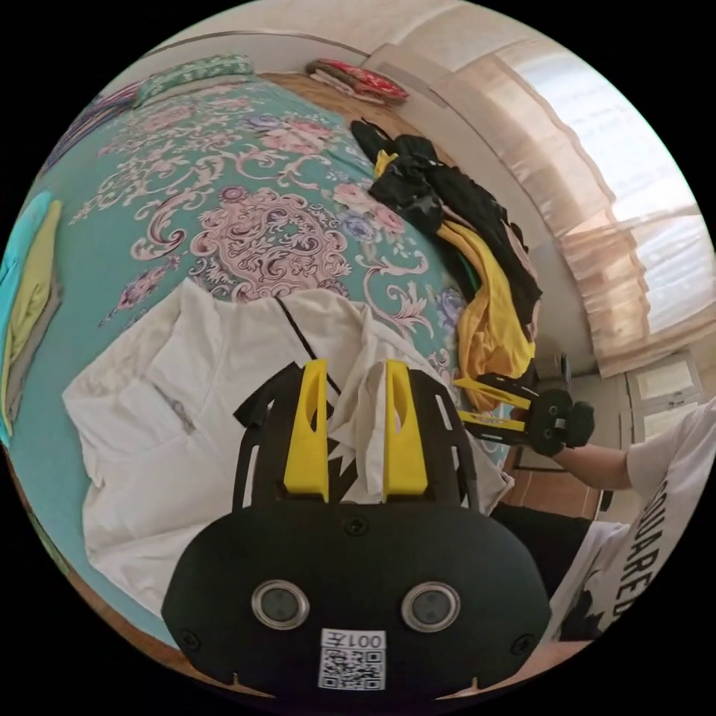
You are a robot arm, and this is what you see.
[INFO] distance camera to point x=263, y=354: 8.7 inches.
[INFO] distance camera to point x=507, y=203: 42.3 inches.
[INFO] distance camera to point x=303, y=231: 11.3 inches.
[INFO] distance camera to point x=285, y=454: 2.7 inches.
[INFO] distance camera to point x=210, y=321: 7.6 inches.
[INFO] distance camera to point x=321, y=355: 10.3 inches.
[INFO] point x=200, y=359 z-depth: 7.3 inches.
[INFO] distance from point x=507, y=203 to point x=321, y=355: 73.5 inches.
